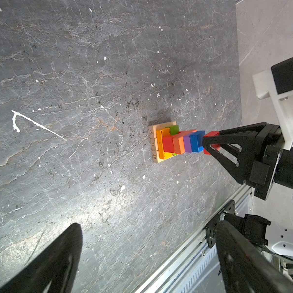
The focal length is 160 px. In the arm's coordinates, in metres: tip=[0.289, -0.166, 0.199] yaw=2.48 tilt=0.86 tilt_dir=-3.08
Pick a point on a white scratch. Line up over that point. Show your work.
White scratch: pixel (37, 124)
Where the gripper would land: (62, 183)
Gap right in the image ≈ -0.033 m
Gap up in the image ≈ 0.076 m
Image right, in the arm's axes = (cos(yaw), sin(yaw)) = (cos(2.48), sin(2.48)) = (-0.789, 0.614)
Image up, in the arm's axes = (-sin(yaw), cos(yaw)) = (-0.614, -0.789)
Move = gap right * image right + gap up * image up = -0.033 * (-0.789, 0.614) + 0.076 * (-0.614, -0.789) = (-0.021, -0.080) m
Goal = tip + move = (0.289, -0.166) + (-0.021, -0.080) = (0.268, -0.246) m
Distance to move = sqrt((-0.021)^2 + (-0.080)^2) = 0.083 m
Lined up before moving (within 0.02 m)? 0.083 >= 0.02, so no
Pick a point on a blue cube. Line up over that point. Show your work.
Blue cube: pixel (197, 141)
Where the gripper would land: (62, 183)
Gap right in the image ≈ 0.185 m
Gap up in the image ≈ 0.057 m
Image right, in the arm's axes = (cos(yaw), sin(yaw)) = (cos(2.48), sin(2.48)) = (-0.789, 0.614)
Image up, in the arm's axes = (-sin(yaw), cos(yaw)) = (-0.614, -0.789)
Move = gap right * image right + gap up * image up = 0.185 * (-0.789, 0.614) + 0.057 * (-0.614, -0.789) = (-0.181, 0.069) m
Goal = tip + move = (0.289, -0.166) + (-0.181, 0.069) = (0.108, -0.097) m
Distance to move = sqrt((-0.181)^2 + 0.069^2) = 0.194 m
Lined up before moving (within 0.02 m)? 0.194 >= 0.02, so no
